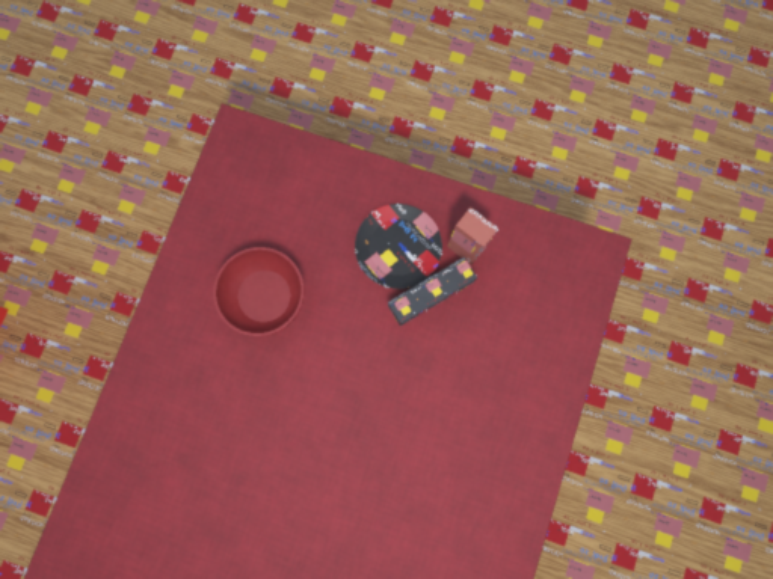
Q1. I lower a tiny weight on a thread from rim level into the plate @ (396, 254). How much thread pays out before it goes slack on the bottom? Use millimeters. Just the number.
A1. 9

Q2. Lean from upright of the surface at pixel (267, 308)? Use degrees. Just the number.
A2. 90

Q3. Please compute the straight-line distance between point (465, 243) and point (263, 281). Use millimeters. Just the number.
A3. 385

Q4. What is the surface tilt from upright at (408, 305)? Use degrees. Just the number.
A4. 89

